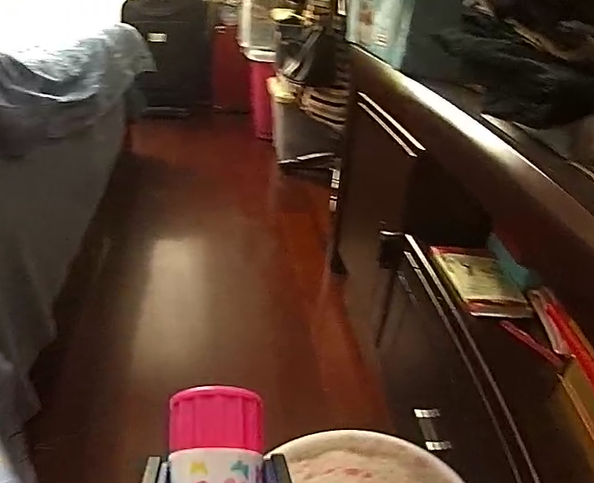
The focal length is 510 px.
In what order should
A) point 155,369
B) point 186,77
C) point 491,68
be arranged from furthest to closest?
point 186,77
point 155,369
point 491,68

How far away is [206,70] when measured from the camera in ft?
8.207

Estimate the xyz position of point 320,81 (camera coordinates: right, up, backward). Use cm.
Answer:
(8.5, 51.5, -158.3)

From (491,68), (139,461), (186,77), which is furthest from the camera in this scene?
(186,77)

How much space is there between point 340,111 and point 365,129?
54.2 cm

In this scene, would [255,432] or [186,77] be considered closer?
[255,432]

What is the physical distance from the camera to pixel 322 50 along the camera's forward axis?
1.528m

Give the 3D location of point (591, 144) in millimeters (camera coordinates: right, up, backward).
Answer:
(366, 135, -549)

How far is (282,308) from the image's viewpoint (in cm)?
128.2

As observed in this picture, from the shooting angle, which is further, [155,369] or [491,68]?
[155,369]

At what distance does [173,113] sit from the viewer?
2.512 metres

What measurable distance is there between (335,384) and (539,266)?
0.651 meters

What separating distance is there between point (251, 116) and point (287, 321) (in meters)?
1.673

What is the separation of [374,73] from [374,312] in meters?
0.512

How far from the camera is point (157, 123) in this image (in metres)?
2.479

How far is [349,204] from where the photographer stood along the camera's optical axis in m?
1.289

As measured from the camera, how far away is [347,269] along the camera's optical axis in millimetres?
1302

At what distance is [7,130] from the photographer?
0.633 meters

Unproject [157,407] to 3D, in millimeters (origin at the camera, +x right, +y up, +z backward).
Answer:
(-275, -326, -944)

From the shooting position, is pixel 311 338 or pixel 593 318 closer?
pixel 593 318

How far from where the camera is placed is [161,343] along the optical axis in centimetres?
111.2

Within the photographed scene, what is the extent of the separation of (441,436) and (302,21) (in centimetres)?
142.2

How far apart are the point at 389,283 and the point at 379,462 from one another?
575mm
